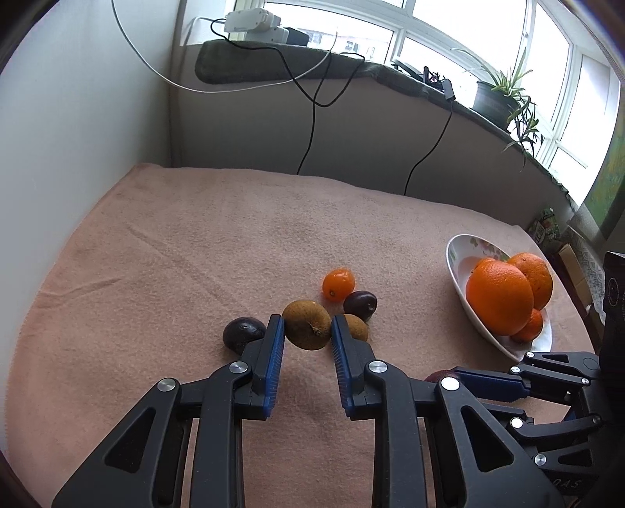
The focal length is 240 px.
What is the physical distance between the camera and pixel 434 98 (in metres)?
0.35

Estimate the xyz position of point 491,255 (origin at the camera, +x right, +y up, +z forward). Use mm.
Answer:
(241, 6, 247)

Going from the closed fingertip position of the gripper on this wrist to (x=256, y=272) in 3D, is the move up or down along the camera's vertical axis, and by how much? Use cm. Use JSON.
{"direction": "up", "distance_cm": 2.4}

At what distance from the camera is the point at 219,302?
16.2cm

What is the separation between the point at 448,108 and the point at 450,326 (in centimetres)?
44.4

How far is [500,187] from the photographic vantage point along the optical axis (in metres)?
0.51

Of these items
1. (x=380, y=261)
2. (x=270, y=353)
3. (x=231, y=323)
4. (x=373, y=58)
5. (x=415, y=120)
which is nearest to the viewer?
(x=270, y=353)

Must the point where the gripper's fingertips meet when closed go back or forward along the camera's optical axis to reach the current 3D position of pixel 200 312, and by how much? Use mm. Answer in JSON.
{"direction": "forward", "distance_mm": 22}

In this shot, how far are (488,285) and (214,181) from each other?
12.35 inches

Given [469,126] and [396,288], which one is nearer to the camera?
[396,288]

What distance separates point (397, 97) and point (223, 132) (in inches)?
13.03

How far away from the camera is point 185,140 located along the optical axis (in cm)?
38.0

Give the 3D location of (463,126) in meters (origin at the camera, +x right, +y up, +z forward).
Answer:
(0.346, 0.296, 0.386)

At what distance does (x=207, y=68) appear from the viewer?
284mm

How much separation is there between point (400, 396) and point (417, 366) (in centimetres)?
11.0

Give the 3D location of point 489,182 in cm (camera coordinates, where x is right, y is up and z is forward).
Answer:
(49.8, 21.1, 49.2)

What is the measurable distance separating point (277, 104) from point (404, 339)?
400 millimetres

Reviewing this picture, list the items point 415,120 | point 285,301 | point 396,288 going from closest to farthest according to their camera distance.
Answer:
1. point 285,301
2. point 396,288
3. point 415,120

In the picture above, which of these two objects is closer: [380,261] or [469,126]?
[380,261]

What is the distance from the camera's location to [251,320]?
142 millimetres

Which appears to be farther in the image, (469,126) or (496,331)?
(469,126)

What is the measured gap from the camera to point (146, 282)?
15.7 cm

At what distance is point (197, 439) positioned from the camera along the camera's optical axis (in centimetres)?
4.5

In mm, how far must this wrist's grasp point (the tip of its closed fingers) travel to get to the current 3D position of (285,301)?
50

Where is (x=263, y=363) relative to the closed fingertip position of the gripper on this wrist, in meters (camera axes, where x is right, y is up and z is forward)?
(-0.016, -0.004, -0.049)

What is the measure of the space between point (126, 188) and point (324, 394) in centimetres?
31.0

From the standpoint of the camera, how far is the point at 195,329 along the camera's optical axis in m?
0.14
